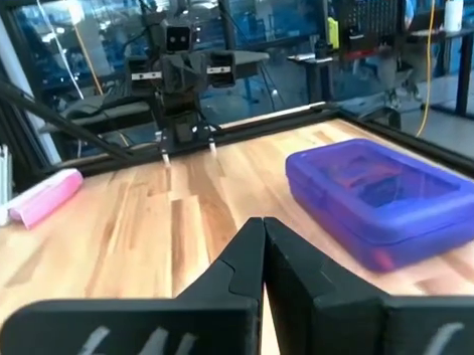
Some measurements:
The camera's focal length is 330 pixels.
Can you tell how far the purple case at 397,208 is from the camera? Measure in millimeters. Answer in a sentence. The z-distance from the camera to the purple case at 397,208 is 312 mm.
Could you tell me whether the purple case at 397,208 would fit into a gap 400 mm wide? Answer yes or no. Yes
